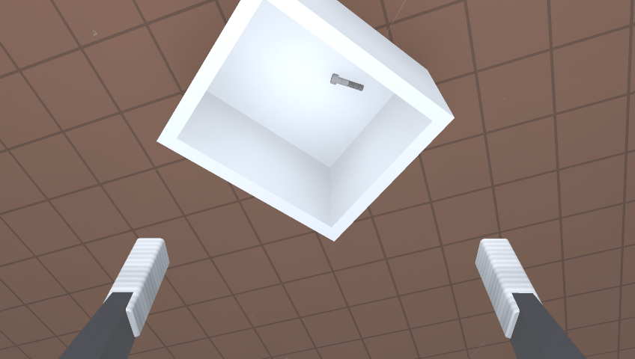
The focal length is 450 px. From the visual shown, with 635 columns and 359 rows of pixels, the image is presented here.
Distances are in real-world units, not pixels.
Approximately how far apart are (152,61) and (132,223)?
12.9 centimetres

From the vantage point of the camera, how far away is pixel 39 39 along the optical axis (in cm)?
26.5

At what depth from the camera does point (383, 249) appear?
0.35 meters

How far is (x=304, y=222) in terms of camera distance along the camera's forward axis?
0.827 ft

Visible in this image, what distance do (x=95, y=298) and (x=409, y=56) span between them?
0.32m

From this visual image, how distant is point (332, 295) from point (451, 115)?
212 mm

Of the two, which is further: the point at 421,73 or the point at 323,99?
the point at 323,99

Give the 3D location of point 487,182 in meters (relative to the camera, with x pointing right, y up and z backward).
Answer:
(0.118, -0.002, -0.317)

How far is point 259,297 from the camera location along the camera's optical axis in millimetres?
381

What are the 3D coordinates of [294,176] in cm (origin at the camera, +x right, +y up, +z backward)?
(-1.4, 0.2, -27.0)

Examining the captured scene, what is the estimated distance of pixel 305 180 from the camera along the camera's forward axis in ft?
0.90

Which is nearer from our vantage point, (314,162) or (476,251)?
(314,162)

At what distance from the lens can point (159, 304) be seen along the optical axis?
386 mm

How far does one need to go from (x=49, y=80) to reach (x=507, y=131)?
289mm

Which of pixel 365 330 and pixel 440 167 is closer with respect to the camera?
pixel 440 167

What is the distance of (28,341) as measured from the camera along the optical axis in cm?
41.5

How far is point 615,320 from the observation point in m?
0.39

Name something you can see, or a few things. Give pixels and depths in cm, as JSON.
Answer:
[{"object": "bolt", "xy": [345, 82], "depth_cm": 26.9}, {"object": "bin", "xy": [304, 117], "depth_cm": 28.7}]
